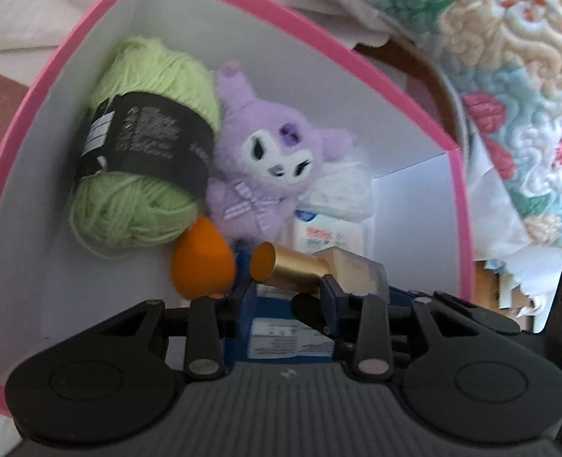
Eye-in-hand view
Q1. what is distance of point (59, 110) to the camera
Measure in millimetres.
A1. About 79 millimetres.

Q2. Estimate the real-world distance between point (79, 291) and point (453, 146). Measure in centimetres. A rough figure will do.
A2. Best guess: 30 centimetres.

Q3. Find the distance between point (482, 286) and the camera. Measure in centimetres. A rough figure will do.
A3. Depth: 52 centimetres.

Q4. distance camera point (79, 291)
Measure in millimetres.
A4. It's roughly 132 millimetres from the lens.

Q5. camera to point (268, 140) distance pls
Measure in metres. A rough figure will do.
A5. Its depth is about 0.16 metres.

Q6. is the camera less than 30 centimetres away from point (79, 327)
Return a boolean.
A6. true

